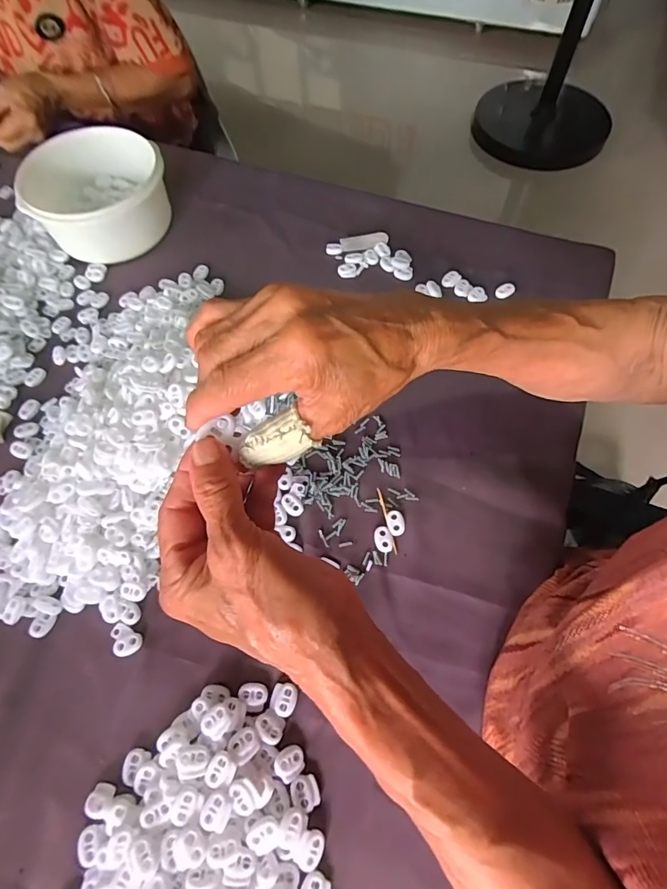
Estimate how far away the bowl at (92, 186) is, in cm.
54.2
